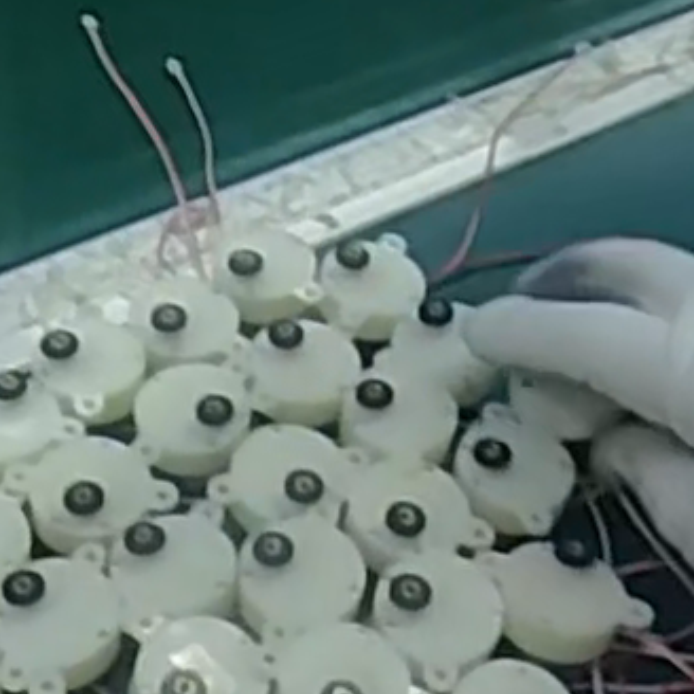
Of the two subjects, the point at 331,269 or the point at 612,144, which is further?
the point at 612,144

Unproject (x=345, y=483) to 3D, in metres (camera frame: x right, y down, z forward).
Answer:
(0.000, 0.037, 0.388)

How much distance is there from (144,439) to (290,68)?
0.71 m

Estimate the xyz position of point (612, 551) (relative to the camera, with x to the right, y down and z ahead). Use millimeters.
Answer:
(73, 56, 400)

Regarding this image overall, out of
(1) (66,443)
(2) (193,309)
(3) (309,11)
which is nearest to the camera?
(1) (66,443)

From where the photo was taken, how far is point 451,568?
37.0cm

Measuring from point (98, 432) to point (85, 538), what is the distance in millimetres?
36

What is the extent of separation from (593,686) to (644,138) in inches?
10.65

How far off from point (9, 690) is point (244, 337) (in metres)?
0.13

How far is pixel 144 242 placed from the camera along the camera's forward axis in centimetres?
48.0

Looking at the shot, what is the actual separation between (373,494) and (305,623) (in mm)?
46

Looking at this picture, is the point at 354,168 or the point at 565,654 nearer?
the point at 565,654

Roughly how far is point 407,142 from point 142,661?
25.3 cm

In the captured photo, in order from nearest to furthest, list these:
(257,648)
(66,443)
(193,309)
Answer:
(257,648), (66,443), (193,309)

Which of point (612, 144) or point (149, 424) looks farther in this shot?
point (612, 144)

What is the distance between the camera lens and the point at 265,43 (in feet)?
3.47

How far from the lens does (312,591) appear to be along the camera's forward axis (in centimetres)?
36.0

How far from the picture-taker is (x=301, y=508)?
0.38 m

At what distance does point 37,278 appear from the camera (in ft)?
1.52

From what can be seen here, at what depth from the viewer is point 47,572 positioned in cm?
35.5

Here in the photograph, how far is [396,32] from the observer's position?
1.05m

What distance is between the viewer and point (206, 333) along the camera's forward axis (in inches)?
16.52

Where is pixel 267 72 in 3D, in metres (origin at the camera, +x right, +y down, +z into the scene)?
(-0.059, -0.201, 1.062)
